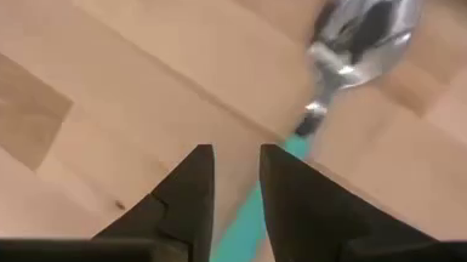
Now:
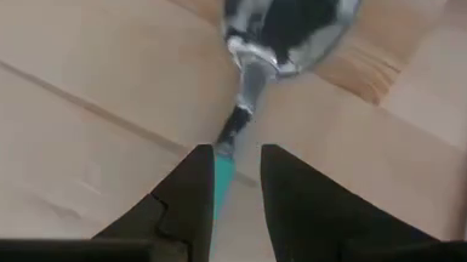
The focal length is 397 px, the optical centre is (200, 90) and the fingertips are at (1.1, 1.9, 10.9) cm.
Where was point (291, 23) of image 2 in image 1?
[359, 45]
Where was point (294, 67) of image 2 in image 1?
[358, 79]
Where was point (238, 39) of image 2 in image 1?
[319, 54]
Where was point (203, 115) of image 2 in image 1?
[288, 110]
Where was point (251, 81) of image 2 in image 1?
[326, 88]
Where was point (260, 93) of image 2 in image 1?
[331, 97]
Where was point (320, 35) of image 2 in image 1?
[380, 56]
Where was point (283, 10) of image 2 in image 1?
[355, 34]
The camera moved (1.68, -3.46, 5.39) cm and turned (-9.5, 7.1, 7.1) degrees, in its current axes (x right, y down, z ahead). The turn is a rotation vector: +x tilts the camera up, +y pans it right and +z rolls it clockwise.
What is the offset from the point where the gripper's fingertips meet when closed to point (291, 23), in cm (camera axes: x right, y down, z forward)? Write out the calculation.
Same point in image 1: (359, 45)
Lens distortion: small
With the camera's turn undone = (359, 45) rotated by (9.5, -7.1, -7.1) degrees = (298, -37)
Parallax in y = -37 - 23 = -60 px
Pixels from centre = -37 - 90 = -127 px
Depth = (focal length · move down - pixels from centre · move ahead) / parallax = (397 · (-3.46) - (-127) · 5.39) / (-60) = (-1373.62 - (-684.53)) / (-60) = -689.09 / (-60) = 11.5 cm
Right of the camera = (x - centre x) · depth / focal length = (291 - 200) · 11.5 / 397 = 2.6 cm
Down from the camera = (y - centre y) · depth / focal length = (23 - 90) · 11.5 / 397 = -1.9 cm
From the fingertips = (right, down, depth) - fingertips = (2.6, -1.9, 11.5) - (1.1, 1.9, 10.9) = (1.5, -3.8, 0.6) cm
Would closing now pinch that exact spot? no
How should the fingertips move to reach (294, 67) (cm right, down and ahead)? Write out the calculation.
Same point in image 1: (358, 79)
Lens distortion: small
With the camera's turn undone = (358, 79) rotated by (9.5, -7.1, -7.1) degrees = (300, -2)
Parallax in y = -2 - 67 = -69 px
Pixels from centre = -2 - 90 = -92 px
Depth = (focal length · move down - pixels from centre · move ahead) / parallax = (397 · (-3.46) - (-92) · 5.39) / (-69) = (-1373.62 - (-495.88)) / (-69) = -877.74 / (-69) = 12.7 cm
Right of the camera = (x - centre x) · depth / focal length = (294 - 200) · 12.7 / 397 = 3.0 cm
Down from the camera = (y - centre y) · depth / focal length = (67 - 90) · 12.7 / 397 = -0.7 cm
From the fingertips = (right, down, depth) - fingertips = (3.0, -0.7, 12.7) - (1.1, 1.9, 10.9) = (1.9, -2.6, 1.8) cm
Would closing now pinch that exact spot? no
